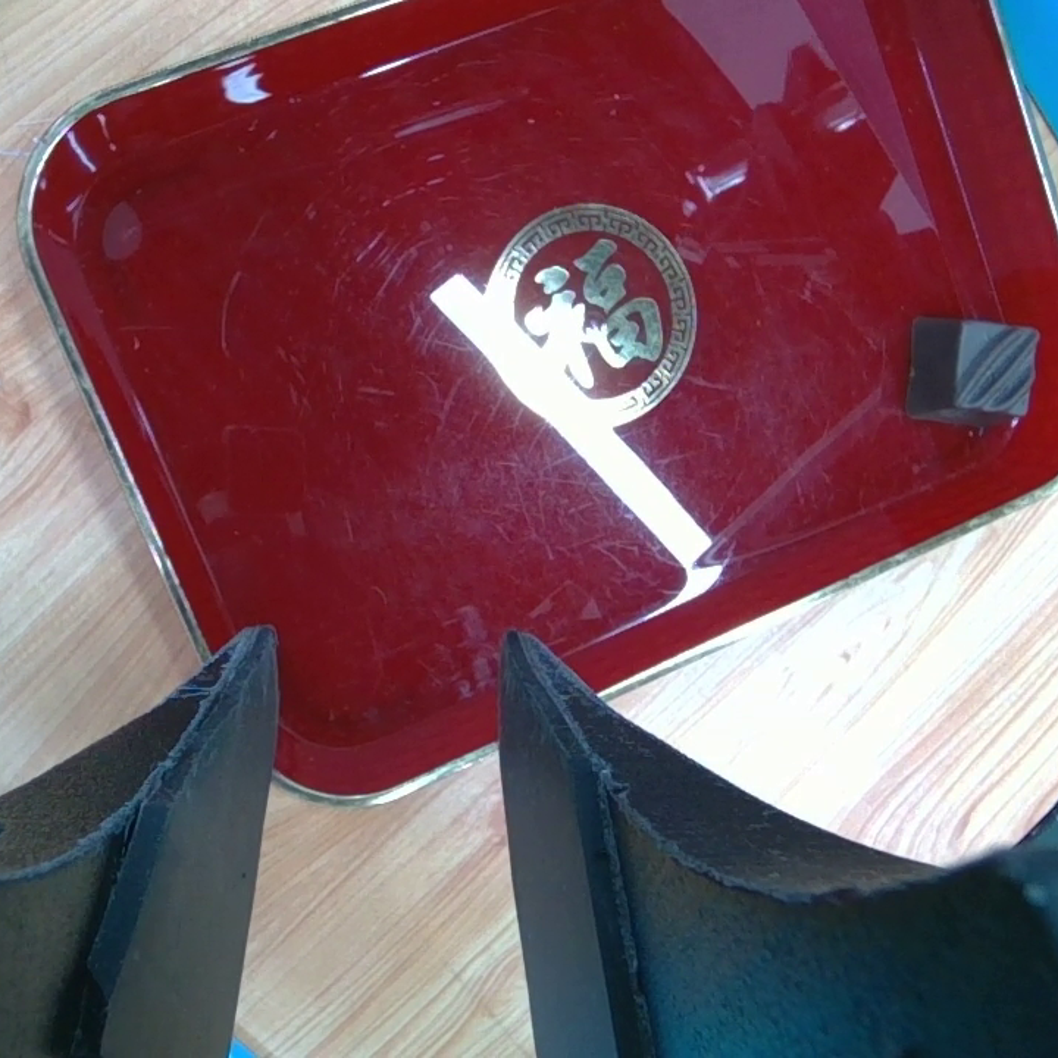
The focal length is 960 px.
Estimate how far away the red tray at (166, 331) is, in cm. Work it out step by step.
Real size ≈ 24.8 cm
Edge pixels: (132, 497), (1024, 108)
Size in the image = √((1024 − 132)² + (497 − 108)²) = 973 px
Depth = focal length × real size / size in the image = 960 × 24.8 / 973 = 24.5 cm
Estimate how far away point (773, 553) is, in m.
0.251
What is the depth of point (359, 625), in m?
0.235
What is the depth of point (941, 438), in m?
0.256
